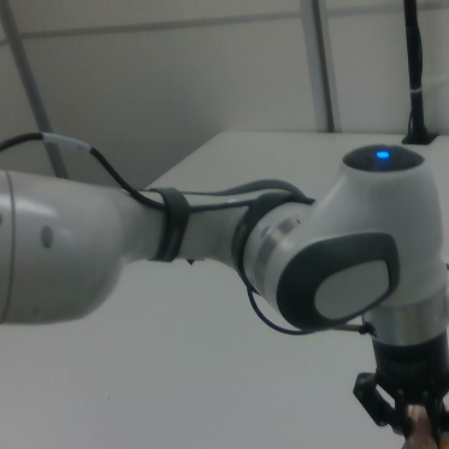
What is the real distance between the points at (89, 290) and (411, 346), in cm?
32.9
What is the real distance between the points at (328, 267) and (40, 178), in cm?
23.1
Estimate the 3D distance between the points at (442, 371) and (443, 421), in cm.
7.8
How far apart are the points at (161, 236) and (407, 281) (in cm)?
22.1
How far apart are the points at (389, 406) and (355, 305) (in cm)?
23.6
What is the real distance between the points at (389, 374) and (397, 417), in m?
0.082
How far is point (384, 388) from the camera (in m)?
0.771
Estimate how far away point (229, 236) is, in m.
0.680
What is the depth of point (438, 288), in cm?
67.0
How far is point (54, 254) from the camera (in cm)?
48.7
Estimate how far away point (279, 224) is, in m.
0.630
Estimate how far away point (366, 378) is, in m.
0.785
